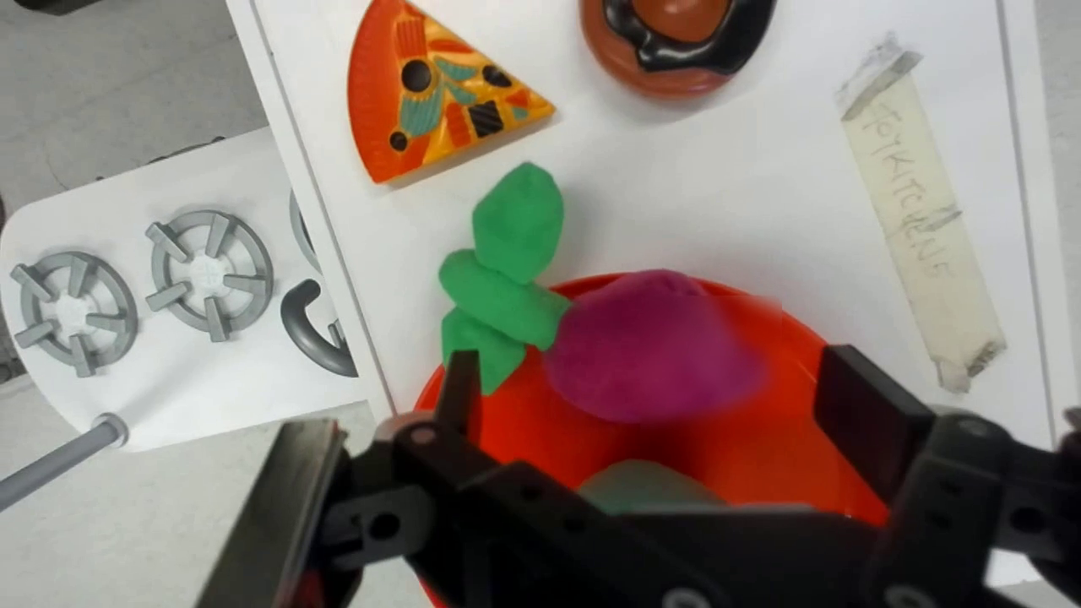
the tape label depth value: 21.6 centimeters
the tape label measured length: 12.4 centimeters
